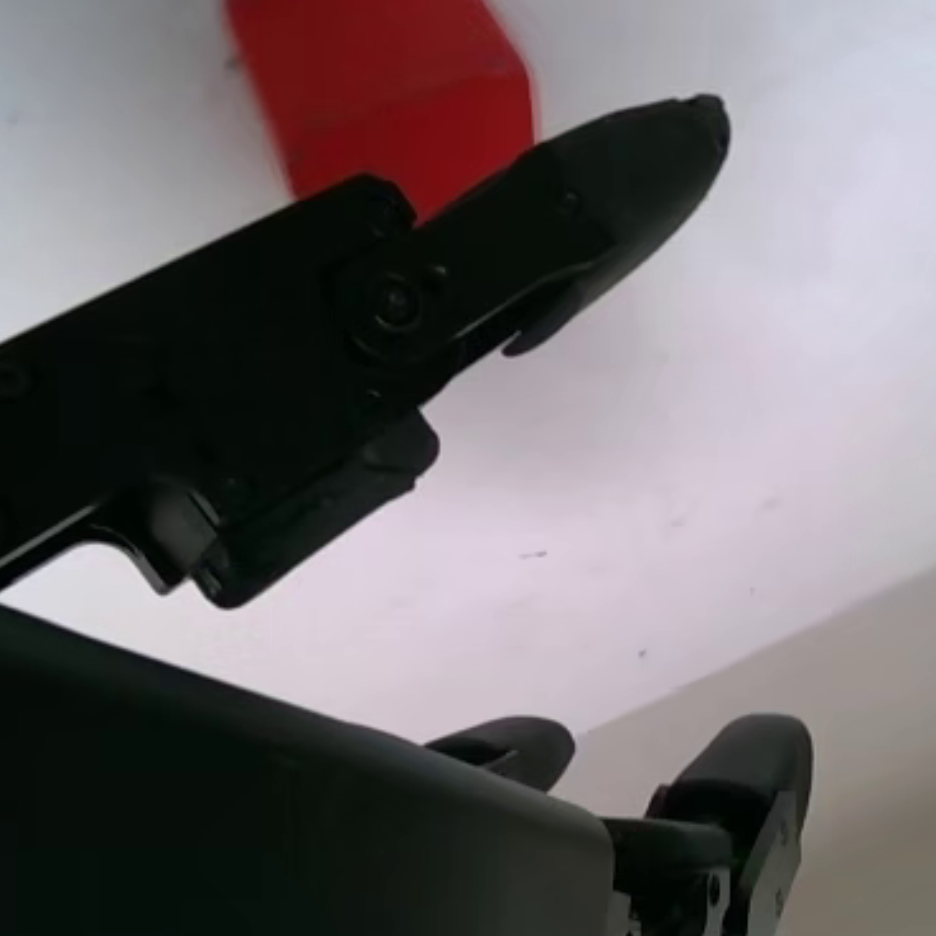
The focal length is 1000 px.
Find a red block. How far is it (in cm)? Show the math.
Position in the image: (372, 62)
Opposite edges: (267, 128), (505, 30)
Size in pixels = √((505 − 267)² + (128 − 30)²) = 257 px
True size ≈ 4.7 cm
Depth = focal length × true size ÷ size in pixels = 1000 × 4.7 ÷ 257 = 18.3 cm
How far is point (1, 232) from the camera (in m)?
0.216
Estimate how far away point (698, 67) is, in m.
0.236
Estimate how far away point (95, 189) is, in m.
0.216
